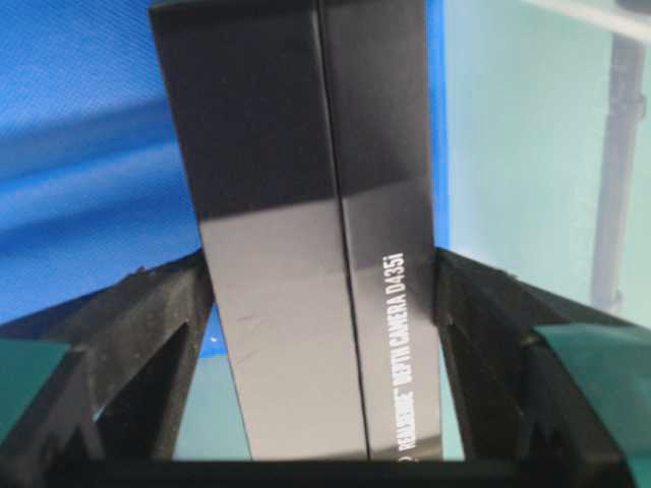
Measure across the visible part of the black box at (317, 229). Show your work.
Physical size ≈ 5.1 cm
Opposite edges: (201, 234), (431, 225)
Apparent size = sqrt((431 - 201)^2 + (234 - 225)^2) = 230 px
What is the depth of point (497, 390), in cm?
13.2
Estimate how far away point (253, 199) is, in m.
0.139
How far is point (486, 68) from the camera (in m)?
0.235
